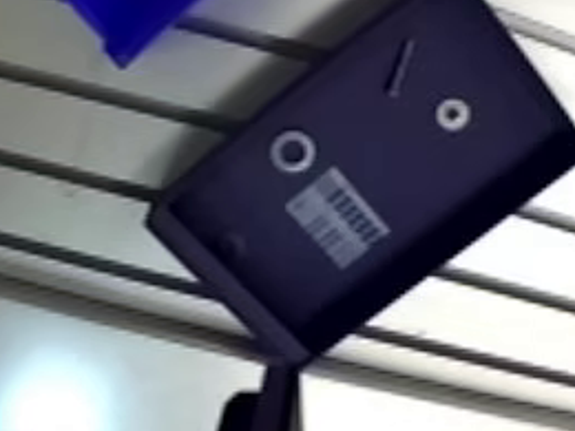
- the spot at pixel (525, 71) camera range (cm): 44
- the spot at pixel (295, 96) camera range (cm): 43
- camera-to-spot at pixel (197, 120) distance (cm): 46
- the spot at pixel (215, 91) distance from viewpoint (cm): 45
